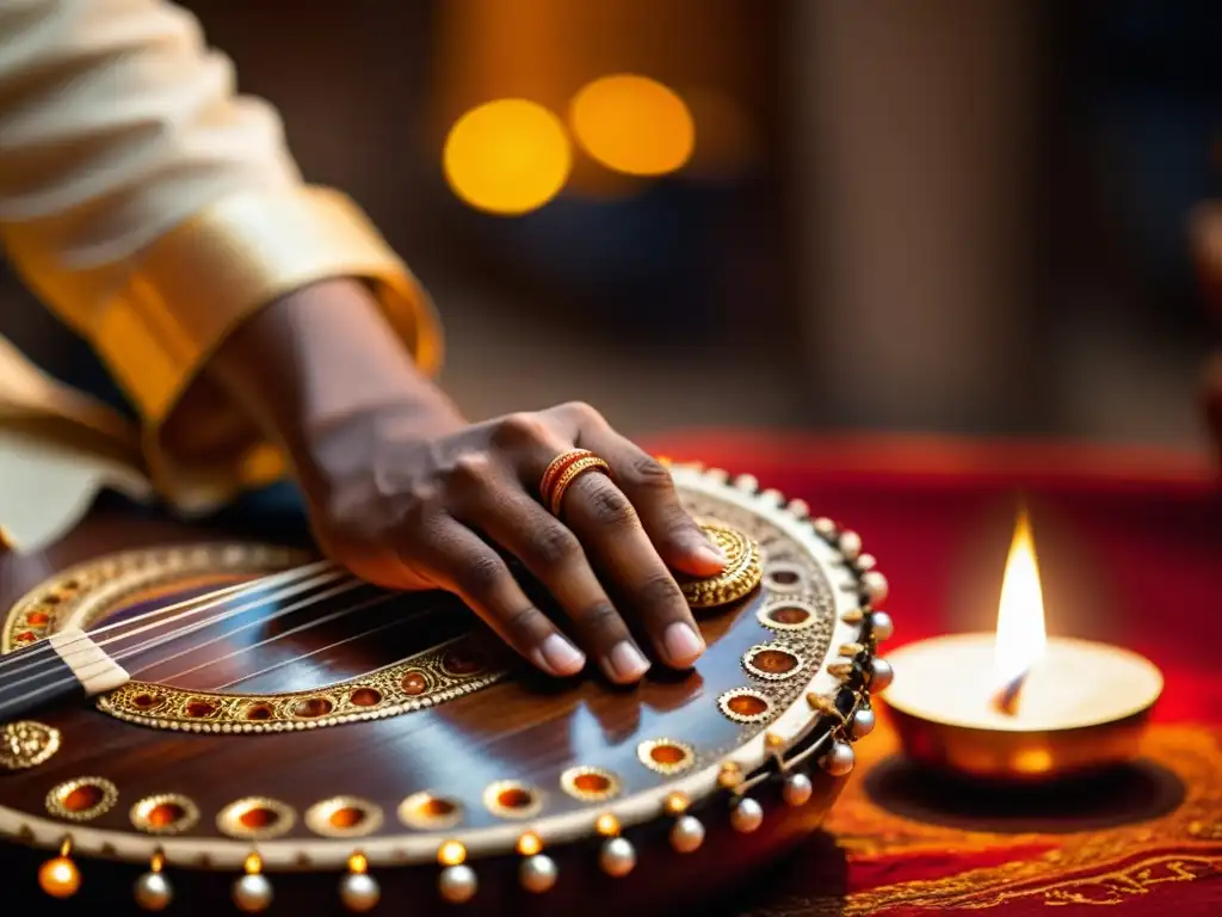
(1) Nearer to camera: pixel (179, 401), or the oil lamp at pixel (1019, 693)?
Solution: oil lamp at pixel (1019, 693)
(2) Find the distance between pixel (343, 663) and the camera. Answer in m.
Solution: 0.657
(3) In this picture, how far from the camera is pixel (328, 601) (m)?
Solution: 0.707
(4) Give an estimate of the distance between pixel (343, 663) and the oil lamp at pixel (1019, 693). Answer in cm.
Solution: 21.3
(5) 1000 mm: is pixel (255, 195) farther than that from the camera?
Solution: No.
